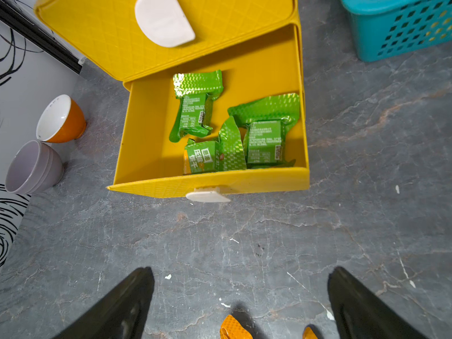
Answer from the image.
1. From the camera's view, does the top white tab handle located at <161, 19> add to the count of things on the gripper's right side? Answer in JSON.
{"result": "no"}
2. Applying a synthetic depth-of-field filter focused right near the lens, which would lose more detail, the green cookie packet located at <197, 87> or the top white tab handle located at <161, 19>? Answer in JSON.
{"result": "the green cookie packet"}
